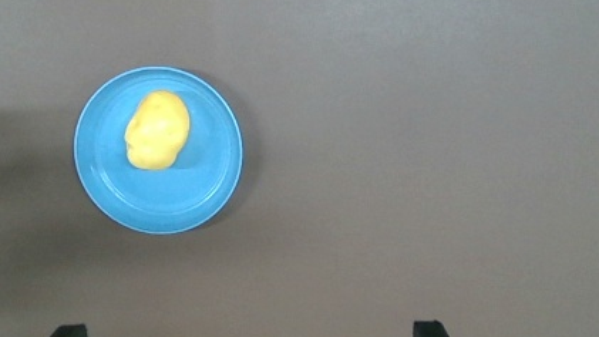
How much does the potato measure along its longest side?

9.1 cm

